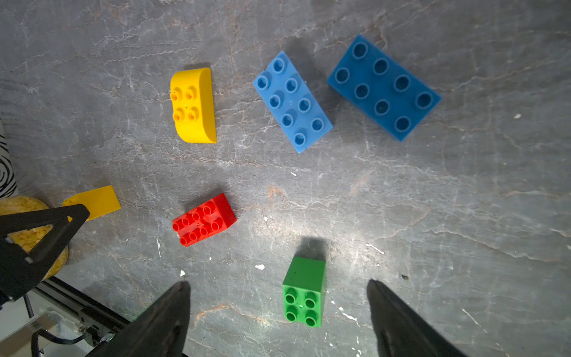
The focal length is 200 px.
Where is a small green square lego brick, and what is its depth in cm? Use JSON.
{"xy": [304, 281], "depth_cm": 16.6}
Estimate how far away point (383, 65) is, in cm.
12.4
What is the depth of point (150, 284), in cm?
28.6
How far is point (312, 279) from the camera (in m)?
0.167
